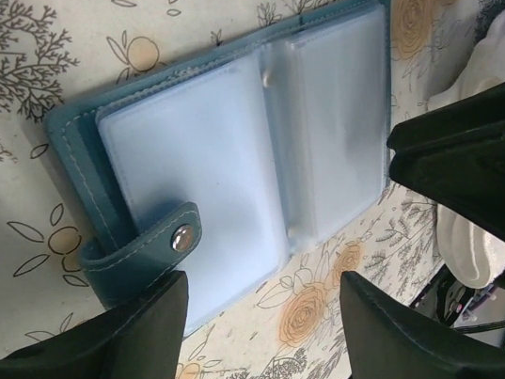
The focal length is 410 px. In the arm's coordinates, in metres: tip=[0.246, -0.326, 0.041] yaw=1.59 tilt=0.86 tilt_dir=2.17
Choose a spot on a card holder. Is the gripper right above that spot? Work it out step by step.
Card holder: at (243, 136)
Going straight down, the gripper lands at: (231, 254)
Error right in the image ≈ 0.007 m
Error up in the image ≈ 0.047 m
Image right, in the arm's axes = (cos(yaw), sin(yaw)) = (cos(1.59), sin(1.59)) = (-0.019, 1.000)
Image up, in the arm's axes = (-sin(yaw), cos(yaw)) = (-1.000, -0.019)
Move = error right * image right + error up * image up = 0.007 * (-0.019, 1.000) + 0.047 * (-1.000, -0.019) = (-0.047, 0.006) m
Target = tip + move = (0.246, -0.326) + (-0.047, 0.006) = (0.199, -0.320) m
Distance to move = sqrt((-0.047)^2 + 0.006^2) = 0.047 m
Lined up (within 0.02 m)? 0.047 >= 0.02, so no
